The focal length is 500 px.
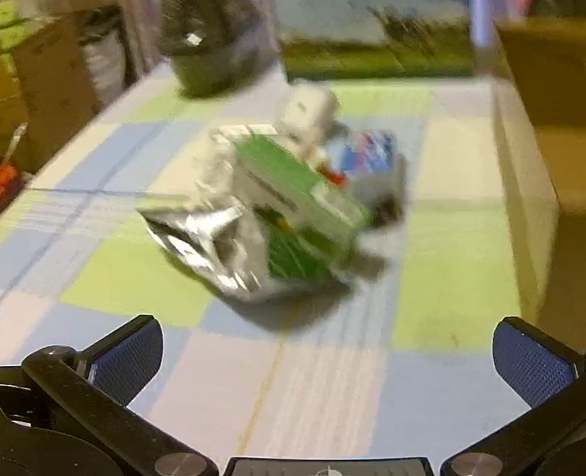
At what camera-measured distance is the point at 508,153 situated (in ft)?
1.366

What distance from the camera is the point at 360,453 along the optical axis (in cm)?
26.7

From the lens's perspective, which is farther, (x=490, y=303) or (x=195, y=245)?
(x=195, y=245)

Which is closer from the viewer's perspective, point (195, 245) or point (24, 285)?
point (195, 245)

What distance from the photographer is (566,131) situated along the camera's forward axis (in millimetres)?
509

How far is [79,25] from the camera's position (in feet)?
4.877

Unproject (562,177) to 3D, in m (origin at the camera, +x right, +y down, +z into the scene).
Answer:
(0.261, -0.056, 0.441)

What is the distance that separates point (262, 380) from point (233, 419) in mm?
34

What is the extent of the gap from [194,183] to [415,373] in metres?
0.326

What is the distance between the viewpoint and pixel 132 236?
47.7cm

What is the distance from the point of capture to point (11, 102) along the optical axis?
113.1cm

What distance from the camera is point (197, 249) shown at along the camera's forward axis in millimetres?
382

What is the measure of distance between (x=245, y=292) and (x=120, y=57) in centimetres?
155.8

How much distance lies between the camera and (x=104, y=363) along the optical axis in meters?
0.096

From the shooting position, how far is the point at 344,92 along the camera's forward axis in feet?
2.197

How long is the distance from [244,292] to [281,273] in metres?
0.030

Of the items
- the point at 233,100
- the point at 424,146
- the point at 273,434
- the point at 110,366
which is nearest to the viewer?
the point at 110,366

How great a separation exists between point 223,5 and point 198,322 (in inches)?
19.58

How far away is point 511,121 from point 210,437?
1.109 ft

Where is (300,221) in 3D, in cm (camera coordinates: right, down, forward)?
(0.5, -1.1, 34.1)

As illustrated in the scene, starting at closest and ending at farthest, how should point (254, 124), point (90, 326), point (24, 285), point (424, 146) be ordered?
point (90, 326)
point (24, 285)
point (424, 146)
point (254, 124)

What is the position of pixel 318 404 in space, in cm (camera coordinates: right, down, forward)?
(1.5, 10.2, 29.8)

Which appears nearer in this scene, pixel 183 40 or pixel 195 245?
pixel 195 245
